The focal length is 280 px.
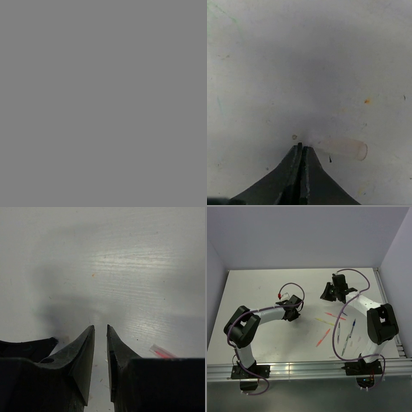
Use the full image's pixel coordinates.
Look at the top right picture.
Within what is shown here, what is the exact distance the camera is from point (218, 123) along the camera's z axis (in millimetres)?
137

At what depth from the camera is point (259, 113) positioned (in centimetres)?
14.0

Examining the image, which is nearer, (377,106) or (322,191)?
(322,191)

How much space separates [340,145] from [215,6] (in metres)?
0.093

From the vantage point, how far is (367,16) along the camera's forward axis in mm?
137

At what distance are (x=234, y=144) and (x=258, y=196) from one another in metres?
0.066

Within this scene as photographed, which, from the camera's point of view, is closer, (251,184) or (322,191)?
(322,191)

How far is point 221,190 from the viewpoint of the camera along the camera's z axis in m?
0.148

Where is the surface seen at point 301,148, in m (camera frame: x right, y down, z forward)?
(-0.004, 0.023, 0.137)

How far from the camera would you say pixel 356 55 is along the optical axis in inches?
5.60

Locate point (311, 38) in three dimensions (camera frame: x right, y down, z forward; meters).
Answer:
(0.001, -0.030, 0.135)

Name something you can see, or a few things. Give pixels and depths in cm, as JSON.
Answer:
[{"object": "short translucent tube-shaped pen cap", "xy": [342, 148], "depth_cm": 15.8}]

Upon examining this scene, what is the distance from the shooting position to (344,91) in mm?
147

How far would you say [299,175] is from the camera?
0.105 m

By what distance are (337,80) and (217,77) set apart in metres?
0.058

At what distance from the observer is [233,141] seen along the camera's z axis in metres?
0.142

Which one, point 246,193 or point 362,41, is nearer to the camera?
point 246,193
